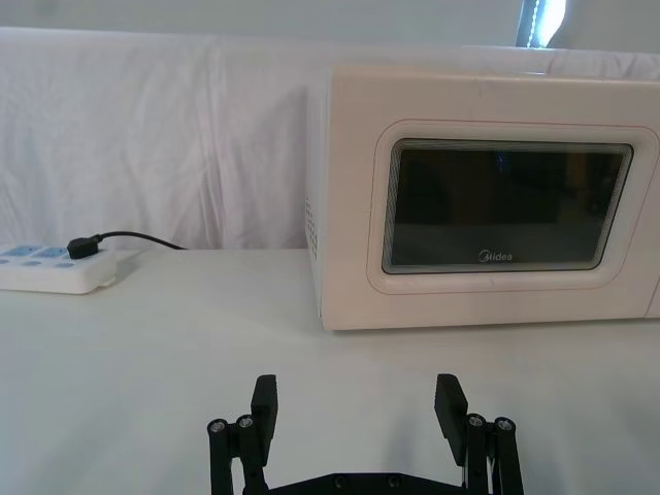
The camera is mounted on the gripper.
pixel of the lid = No lid in this image
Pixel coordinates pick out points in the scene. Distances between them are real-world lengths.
distance between the spot at pixel <603, 425> and the spot at pixel <157, 451> = 327 mm
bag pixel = Bag not found
